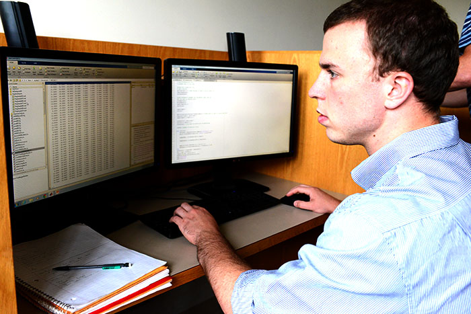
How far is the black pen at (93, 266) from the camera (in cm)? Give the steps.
Edges: (52, 269), (131, 265)
Physical size across the view ≈ 16.6 cm
Size in the image = √((131 - 52)² + (269 - 265)²) = 79 px
Focal length ≈ 430 px
Distance = focal length · physical size / size in the image = 430 · 16.6 / 79 = 90.4 cm
